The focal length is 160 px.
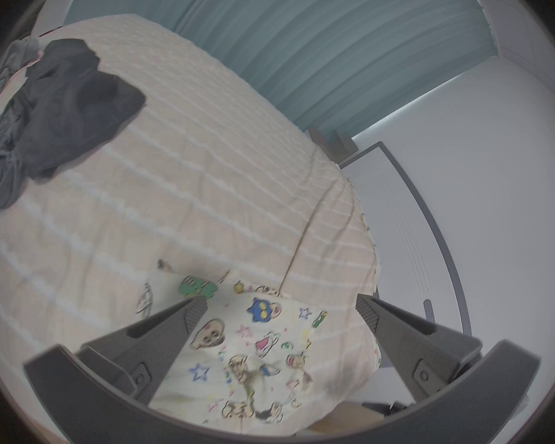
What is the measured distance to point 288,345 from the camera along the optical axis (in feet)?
0.848

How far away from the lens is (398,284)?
0.689 m

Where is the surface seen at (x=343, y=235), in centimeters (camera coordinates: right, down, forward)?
(25.5, 5.4, 59.8)

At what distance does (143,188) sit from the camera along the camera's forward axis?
0.712ft

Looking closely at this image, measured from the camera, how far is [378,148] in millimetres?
1102

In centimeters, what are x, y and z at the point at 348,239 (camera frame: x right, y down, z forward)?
(27.7, 7.0, 59.7)

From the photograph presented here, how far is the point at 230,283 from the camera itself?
263mm

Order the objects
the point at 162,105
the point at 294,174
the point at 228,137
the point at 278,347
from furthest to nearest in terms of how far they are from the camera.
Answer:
the point at 294,174 > the point at 228,137 > the point at 162,105 > the point at 278,347

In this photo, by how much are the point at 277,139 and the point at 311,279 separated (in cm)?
60.4

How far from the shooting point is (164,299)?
0.537 feet

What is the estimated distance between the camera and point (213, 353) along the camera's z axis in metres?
0.180

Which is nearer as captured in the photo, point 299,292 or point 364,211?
point 299,292

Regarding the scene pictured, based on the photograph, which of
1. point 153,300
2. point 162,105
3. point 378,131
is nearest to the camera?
point 153,300

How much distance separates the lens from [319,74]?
0.952 m

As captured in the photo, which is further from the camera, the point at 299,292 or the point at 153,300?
the point at 299,292

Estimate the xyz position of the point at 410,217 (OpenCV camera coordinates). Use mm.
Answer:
(769, -19, 763)

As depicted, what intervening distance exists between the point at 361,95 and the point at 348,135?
15.84 inches

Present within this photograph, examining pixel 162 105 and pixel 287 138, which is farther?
pixel 287 138

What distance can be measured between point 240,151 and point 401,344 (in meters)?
0.506

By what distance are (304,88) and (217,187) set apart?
1.283 m

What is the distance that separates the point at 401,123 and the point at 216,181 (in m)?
1.546

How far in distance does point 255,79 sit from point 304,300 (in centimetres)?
147.2

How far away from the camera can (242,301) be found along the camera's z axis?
0.246m
